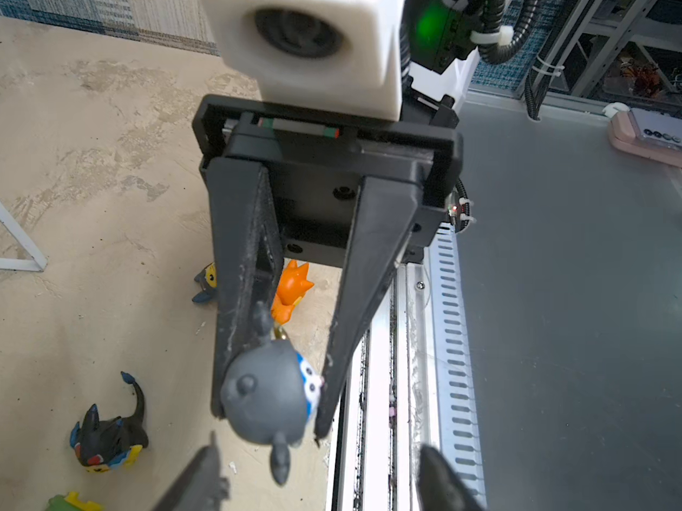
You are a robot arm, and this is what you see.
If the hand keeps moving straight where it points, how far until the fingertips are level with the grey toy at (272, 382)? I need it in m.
0.015 m along the approach axis.
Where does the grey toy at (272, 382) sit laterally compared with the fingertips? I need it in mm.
13 mm to the left, approximately.
